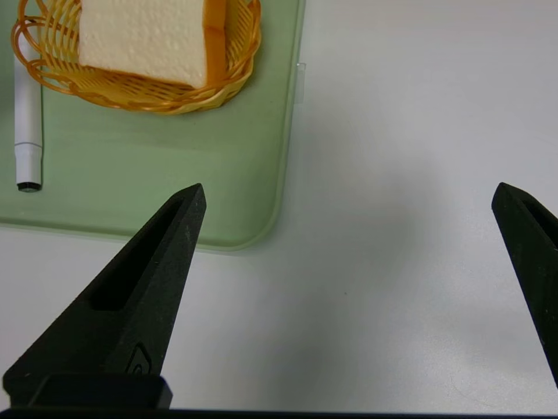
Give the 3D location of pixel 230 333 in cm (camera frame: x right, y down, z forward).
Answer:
(-3.2, 8.4, 25.8)

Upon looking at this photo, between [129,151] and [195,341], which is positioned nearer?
[195,341]

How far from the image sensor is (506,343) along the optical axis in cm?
20.6

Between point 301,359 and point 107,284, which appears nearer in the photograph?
point 107,284

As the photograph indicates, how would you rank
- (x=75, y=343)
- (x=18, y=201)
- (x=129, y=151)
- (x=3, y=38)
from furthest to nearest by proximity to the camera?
1. (x=3, y=38)
2. (x=18, y=201)
3. (x=129, y=151)
4. (x=75, y=343)

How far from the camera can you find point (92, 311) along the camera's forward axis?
7.8 cm

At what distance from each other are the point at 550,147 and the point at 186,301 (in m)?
0.258

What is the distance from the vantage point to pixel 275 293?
0.253 metres

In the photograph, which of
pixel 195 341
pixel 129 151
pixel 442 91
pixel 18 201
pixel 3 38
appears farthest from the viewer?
pixel 3 38

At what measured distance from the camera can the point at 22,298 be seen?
0.315 m

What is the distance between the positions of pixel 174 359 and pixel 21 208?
18.1cm

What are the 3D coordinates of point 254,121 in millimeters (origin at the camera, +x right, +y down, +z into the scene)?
(-17, -63, 275)

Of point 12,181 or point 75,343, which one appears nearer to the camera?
point 75,343

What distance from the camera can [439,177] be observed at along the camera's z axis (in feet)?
0.761

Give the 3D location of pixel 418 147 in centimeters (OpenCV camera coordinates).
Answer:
(9.1, -4.0, 23.9)

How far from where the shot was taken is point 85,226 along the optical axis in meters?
0.305

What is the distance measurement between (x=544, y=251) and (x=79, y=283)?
12.18 inches

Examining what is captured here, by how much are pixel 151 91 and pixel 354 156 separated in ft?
0.492

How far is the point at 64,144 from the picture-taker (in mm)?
323

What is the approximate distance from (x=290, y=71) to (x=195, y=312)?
0.183 meters

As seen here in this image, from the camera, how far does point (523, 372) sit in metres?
0.201

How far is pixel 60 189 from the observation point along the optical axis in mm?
317
